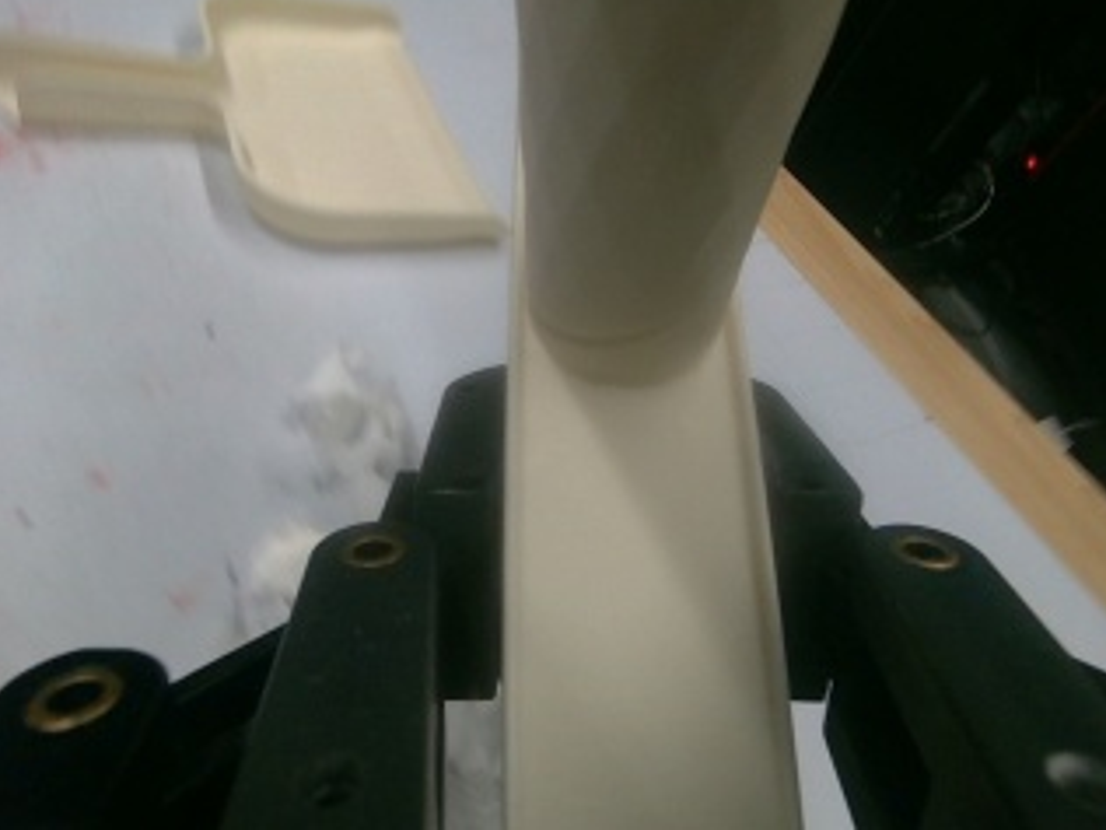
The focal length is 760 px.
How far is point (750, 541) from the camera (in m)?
0.078
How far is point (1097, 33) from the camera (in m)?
1.416
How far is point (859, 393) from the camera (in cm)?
32.9
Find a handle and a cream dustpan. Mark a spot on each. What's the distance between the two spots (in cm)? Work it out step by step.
Handle: pixel (54, 82), depth ~ 30.1 cm
Cream dustpan: pixel (302, 85), depth ~ 35.3 cm
Difference in the image plane ~ 8.6 cm
Depth difference = 35.3 - 30.1 = 5.2 cm
Straight-line distance = sqrt(difference in the image plane**2 + depth difference**2) = sqrt(8.6**2 + 5.2**2) = 10.0 cm
